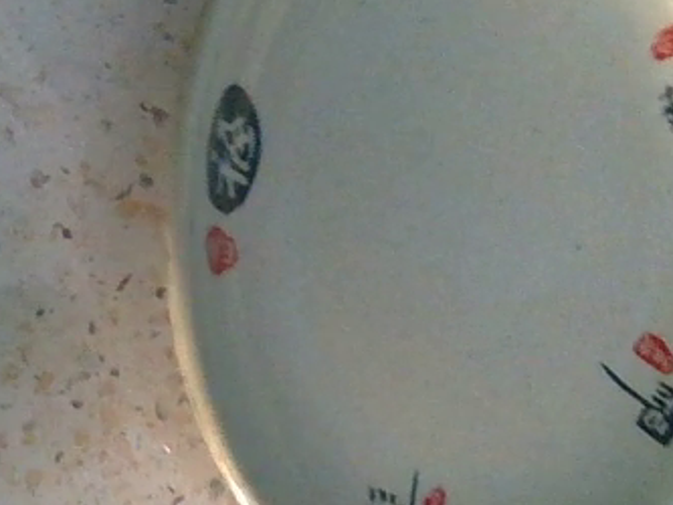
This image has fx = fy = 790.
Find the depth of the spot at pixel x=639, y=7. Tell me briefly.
Estimated at 17.1 centimetres.
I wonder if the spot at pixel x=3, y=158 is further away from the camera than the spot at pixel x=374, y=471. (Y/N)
N
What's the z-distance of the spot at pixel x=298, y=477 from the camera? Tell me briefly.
I'd say 12.1 centimetres.
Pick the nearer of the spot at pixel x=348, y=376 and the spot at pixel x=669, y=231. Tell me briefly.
Pretty sure it's the spot at pixel x=348, y=376.
